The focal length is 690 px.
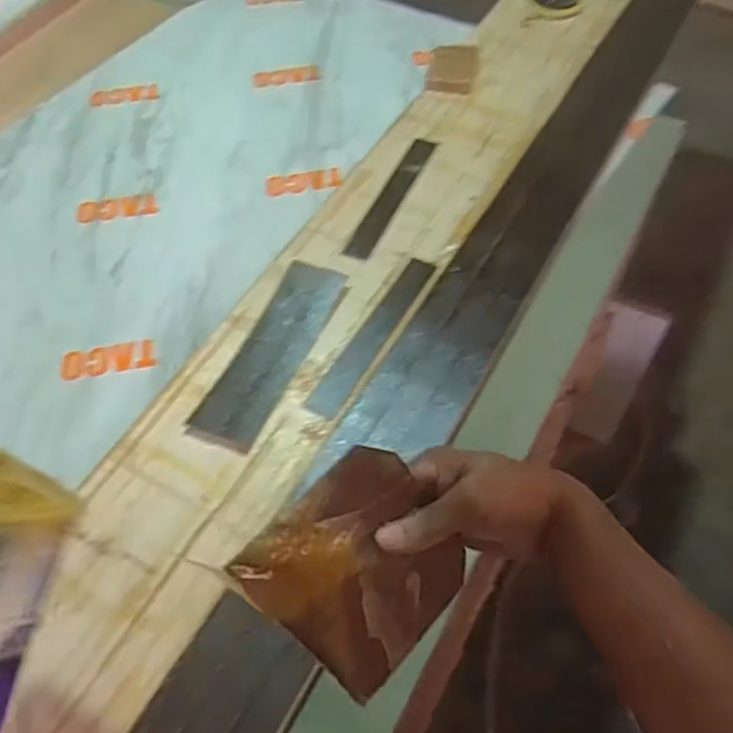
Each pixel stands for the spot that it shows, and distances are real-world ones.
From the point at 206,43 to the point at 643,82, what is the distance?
77.4cm

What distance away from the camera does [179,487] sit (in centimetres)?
71.8

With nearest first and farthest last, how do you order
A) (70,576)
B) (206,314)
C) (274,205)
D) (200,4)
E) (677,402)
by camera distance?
(70,576) < (206,314) < (274,205) < (200,4) < (677,402)

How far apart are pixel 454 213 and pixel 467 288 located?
0.481 ft

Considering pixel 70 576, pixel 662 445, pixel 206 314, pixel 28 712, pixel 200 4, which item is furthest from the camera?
pixel 662 445

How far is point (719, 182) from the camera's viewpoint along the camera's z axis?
1845 mm

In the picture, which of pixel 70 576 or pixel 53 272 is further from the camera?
pixel 53 272

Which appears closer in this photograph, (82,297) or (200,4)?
(82,297)

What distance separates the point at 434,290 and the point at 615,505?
40.91 inches

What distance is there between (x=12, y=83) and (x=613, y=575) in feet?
4.103

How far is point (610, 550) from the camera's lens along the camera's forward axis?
432 millimetres

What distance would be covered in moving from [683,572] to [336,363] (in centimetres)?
119.6

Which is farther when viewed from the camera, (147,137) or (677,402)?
(677,402)

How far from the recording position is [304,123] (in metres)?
1.116

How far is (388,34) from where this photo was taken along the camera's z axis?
4.073 ft

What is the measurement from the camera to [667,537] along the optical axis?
1.599 metres

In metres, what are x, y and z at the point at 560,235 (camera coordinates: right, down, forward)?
(0.255, -0.173, 0.910)

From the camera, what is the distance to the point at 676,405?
192.2 centimetres

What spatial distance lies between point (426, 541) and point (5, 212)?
2.887 feet

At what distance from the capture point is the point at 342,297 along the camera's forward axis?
33.83 inches

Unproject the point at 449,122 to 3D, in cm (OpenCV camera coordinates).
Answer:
(12.9, -37.8, 107.0)

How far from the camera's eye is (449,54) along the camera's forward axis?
3.797ft

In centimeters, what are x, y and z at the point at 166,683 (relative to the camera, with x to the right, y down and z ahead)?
(-17.9, 28.4, 61.7)
